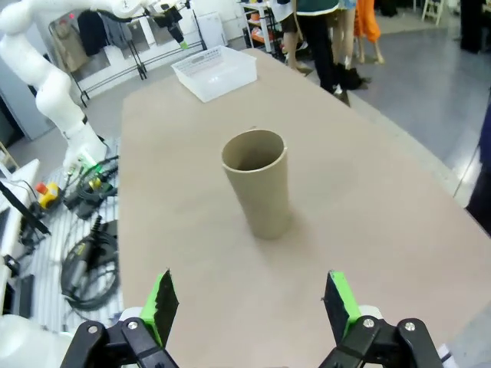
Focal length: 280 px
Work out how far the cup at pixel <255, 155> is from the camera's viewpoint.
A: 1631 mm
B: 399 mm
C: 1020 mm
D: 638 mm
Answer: B
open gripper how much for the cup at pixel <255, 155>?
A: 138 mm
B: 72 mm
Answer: B
